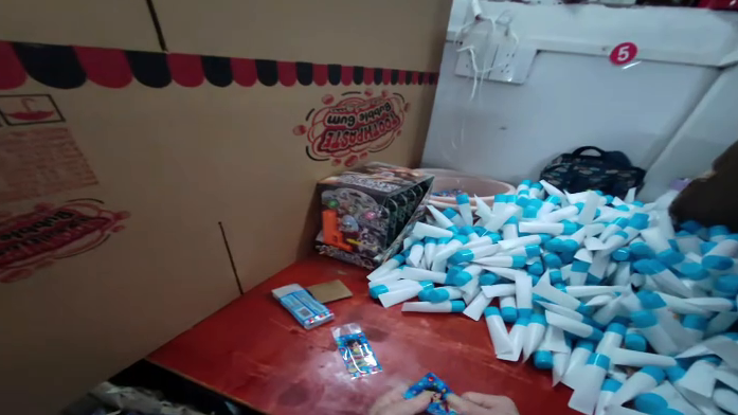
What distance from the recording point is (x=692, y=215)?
1.828ft

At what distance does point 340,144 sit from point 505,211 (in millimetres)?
365

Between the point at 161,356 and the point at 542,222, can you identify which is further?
the point at 542,222

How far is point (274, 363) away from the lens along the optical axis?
42.8cm

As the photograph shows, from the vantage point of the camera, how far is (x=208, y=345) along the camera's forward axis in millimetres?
456

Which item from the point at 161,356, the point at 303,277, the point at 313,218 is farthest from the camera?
the point at 313,218

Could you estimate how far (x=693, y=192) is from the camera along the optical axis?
0.547m

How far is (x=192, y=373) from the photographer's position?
41.0 centimetres

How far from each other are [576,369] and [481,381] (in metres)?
0.142

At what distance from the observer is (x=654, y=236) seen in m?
0.551

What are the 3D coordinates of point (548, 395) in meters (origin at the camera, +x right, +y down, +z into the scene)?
(0.245, 0.339, 0.374)

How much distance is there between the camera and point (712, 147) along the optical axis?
68.3 cm

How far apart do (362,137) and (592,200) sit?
482mm

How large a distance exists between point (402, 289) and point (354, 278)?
102 millimetres

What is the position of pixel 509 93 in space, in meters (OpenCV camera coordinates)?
(0.364, -0.377, 0.916)

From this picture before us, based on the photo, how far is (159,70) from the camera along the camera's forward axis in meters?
0.370

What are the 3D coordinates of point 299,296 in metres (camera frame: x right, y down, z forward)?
(-0.116, 0.198, 0.547)

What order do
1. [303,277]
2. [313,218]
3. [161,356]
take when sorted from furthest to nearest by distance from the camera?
[313,218]
[303,277]
[161,356]

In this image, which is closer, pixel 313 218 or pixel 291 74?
pixel 291 74

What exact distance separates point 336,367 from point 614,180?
804 millimetres

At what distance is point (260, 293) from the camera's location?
568mm

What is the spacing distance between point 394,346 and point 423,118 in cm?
79.5
